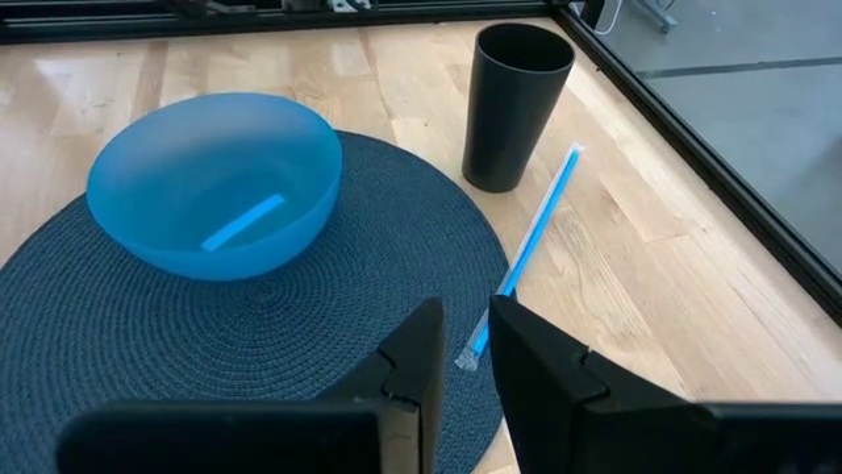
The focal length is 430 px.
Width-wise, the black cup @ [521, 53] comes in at 6.6 cm.
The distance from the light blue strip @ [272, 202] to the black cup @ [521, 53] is 24.7 cm.
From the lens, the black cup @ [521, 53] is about 35.6 cm away.
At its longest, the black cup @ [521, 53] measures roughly 13.9 cm.
